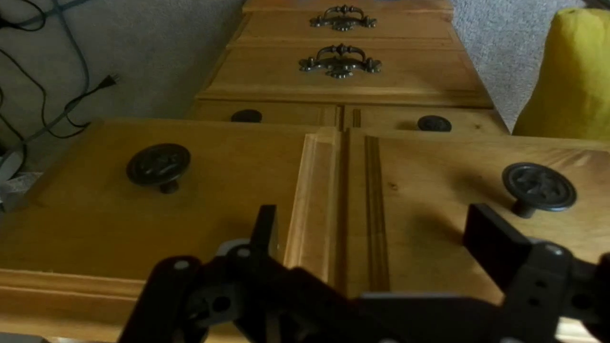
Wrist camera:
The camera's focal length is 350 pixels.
The z-distance from the camera to point [261, 61] is 45.6cm.
From the lens, point [407, 32] is about 52.5cm away.
Looking through the camera, point [207, 66] is about 82.5cm away.
Of point [486, 45] and point [72, 75], the one farther from the camera is point [72, 75].
Seen from the camera, point [147, 51] lies at a depth of 81.8cm.
